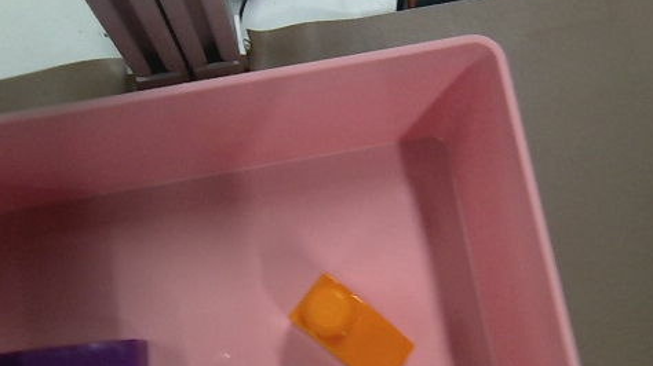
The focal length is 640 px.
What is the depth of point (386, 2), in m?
0.524
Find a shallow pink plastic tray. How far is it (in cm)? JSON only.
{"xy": [171, 216], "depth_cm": 37.9}
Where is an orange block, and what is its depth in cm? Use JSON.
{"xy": [339, 322], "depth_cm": 31.0}
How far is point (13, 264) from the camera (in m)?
0.372
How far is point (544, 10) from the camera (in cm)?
40.9
